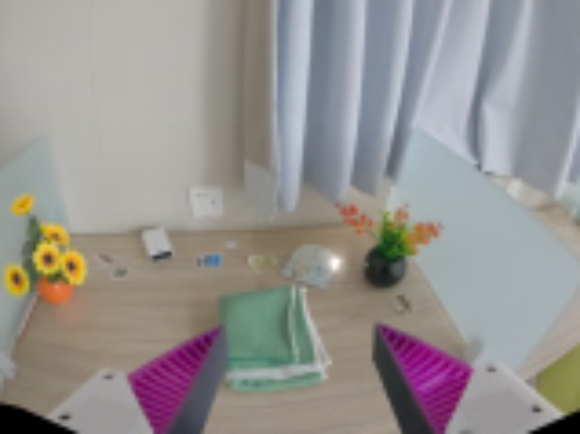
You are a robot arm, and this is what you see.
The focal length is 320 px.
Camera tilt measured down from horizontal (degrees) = 34
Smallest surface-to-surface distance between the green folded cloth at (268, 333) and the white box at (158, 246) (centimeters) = 22.7
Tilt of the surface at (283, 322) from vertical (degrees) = 87
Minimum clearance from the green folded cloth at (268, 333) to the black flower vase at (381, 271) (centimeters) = 18.4
